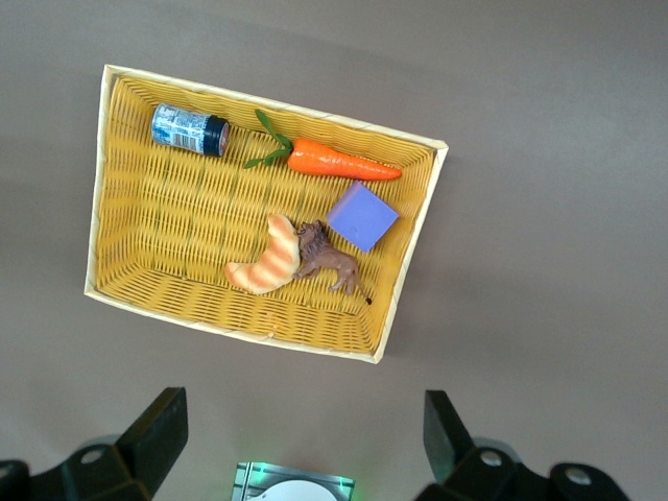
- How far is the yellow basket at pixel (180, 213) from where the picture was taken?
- About 53.8 centimetres.
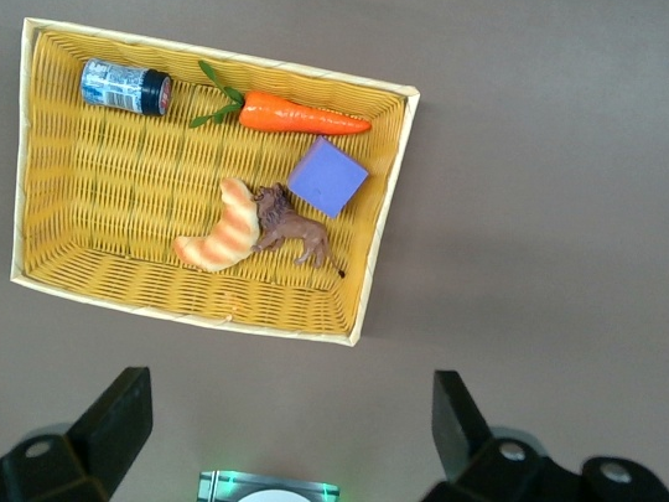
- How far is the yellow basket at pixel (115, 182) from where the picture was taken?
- About 55.4 centimetres.
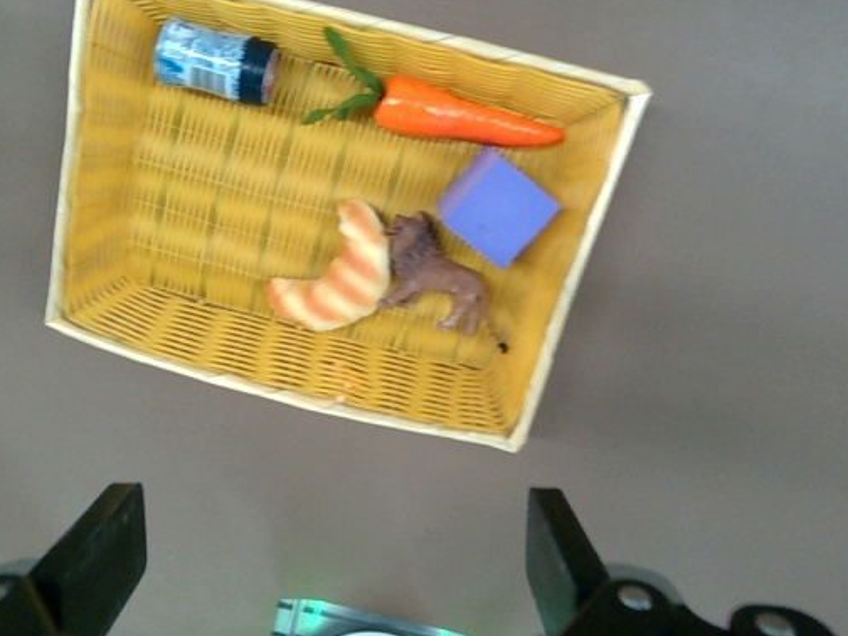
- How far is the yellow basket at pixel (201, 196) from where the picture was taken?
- About 53.4 centimetres.
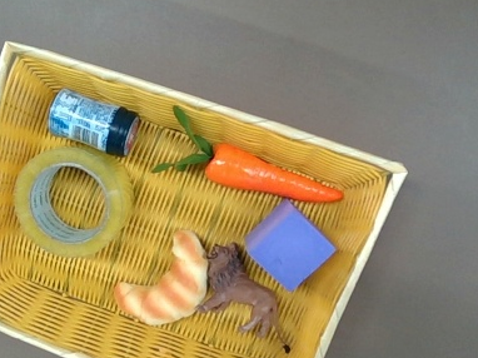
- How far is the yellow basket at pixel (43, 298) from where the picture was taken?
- About 54.5 centimetres.
